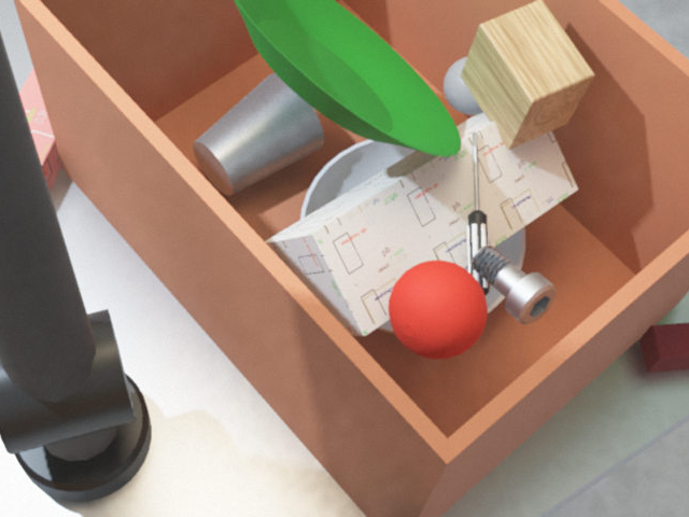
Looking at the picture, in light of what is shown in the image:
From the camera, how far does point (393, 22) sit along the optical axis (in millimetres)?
944

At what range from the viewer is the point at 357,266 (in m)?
0.701

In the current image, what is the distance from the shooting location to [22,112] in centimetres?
50.2

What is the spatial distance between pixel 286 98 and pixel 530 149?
195mm

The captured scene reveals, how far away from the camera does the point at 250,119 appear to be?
85.0 centimetres

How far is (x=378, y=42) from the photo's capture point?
0.813 meters

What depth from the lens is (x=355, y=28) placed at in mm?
809

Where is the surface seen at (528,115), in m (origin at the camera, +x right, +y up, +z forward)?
(0.119, 0.092, 0.725)

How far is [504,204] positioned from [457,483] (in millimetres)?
194

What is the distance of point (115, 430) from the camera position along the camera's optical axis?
0.762 m

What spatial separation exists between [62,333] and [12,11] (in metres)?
0.453

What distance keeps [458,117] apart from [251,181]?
0.195 meters

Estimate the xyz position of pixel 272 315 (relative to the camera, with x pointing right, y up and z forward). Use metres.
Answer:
(-0.043, -0.034, 0.671)

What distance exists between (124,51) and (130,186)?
12.1 cm

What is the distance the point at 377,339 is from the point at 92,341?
0.845 ft

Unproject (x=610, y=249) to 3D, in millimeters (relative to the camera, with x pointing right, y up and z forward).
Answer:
(212, 7, 892)

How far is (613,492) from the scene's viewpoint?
1675 millimetres

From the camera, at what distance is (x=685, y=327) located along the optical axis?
83.8cm
